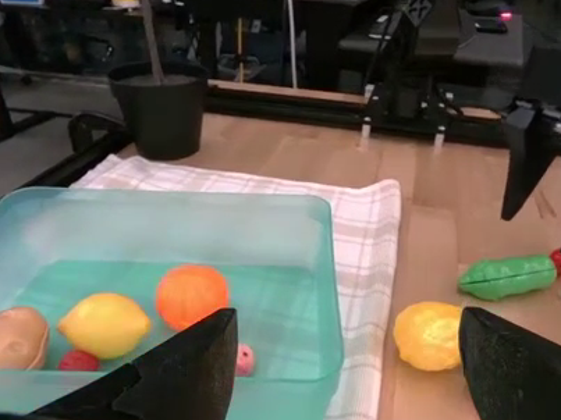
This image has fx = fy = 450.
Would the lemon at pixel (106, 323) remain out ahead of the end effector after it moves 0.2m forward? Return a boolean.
false
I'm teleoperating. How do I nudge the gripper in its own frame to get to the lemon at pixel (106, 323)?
Move 13.6cm left, 8.3cm down and 15.4cm forward.
